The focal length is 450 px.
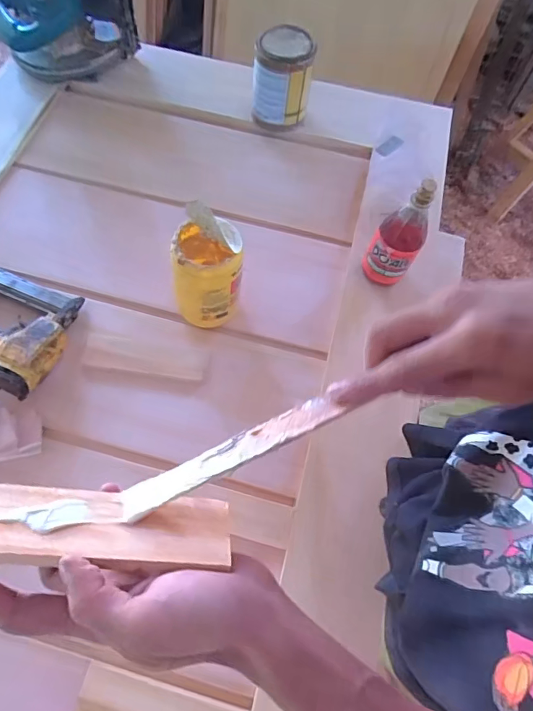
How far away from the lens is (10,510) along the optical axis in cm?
25.6

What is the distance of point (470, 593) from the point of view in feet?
1.204

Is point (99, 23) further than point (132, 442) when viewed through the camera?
Yes

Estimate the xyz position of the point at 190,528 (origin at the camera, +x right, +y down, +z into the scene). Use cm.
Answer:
(-4.7, 10.5, 27.2)

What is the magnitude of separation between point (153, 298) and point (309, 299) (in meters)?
0.247

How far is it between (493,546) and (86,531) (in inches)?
12.30

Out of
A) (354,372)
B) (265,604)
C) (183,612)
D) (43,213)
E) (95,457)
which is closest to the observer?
(183,612)

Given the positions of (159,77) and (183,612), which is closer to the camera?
(183,612)

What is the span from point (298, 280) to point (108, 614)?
1.911 feet

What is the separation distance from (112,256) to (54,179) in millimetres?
209

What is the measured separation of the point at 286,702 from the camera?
242mm

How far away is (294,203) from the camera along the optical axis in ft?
2.667

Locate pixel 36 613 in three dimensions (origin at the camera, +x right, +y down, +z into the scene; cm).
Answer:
(-12.3, 13.7, 23.3)

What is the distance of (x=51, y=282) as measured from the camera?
2.278 ft

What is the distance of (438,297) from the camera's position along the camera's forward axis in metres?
0.287

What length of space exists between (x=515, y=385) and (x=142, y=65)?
0.974 m

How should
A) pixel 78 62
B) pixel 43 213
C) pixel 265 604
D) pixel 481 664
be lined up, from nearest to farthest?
pixel 265 604, pixel 481 664, pixel 43 213, pixel 78 62

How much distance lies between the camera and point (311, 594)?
1.714 ft

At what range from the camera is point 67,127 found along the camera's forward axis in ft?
2.717

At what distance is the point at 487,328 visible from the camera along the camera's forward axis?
0.859 feet

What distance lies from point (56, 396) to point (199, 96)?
68.6 cm

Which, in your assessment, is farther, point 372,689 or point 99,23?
point 99,23

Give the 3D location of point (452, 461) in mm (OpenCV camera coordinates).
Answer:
(157, 91, 395)
